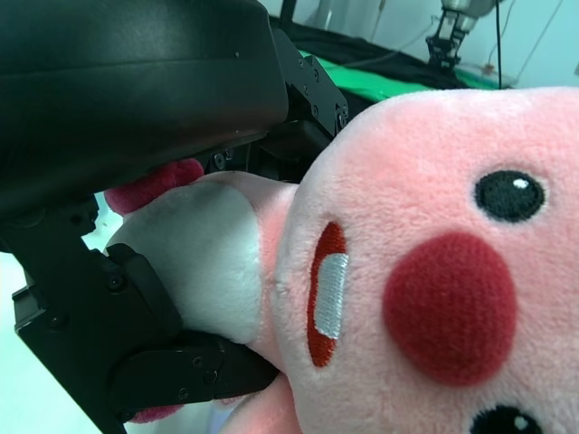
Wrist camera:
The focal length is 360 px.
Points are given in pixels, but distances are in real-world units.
From point 122,371 to point 391,22 it is 182.0 cm.
From point 442,159 to point 384,364 it is 4.0 cm.
From point 389,61 to point 167,341 it is 102.6 cm.
In the comparison between point 391,22 and point 442,159, the closer to the camera is point 442,159.
The range from the camera to point 84,391 is 7.9 cm.
